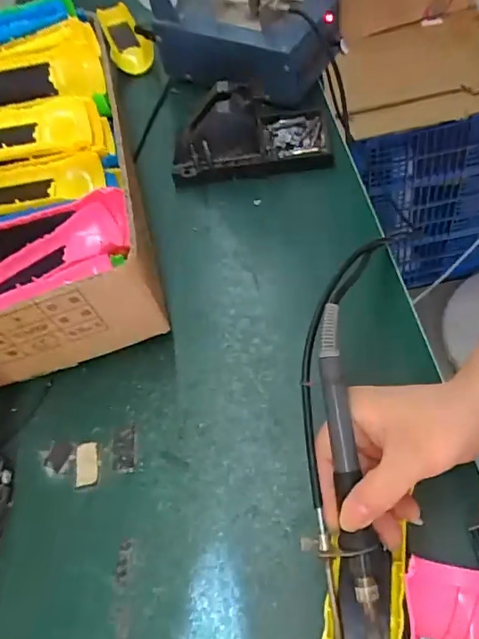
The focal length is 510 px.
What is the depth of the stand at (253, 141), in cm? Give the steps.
Edge pixels: (175, 141), (327, 122)
Actual span ≈ 15.1 cm
Span in the image = sqrt((327 - 175)^2 + (141 - 122)^2) = 153 px
Distance = focal length * actual span / span in the image = 510 * 15.1 / 153 = 50.3 cm
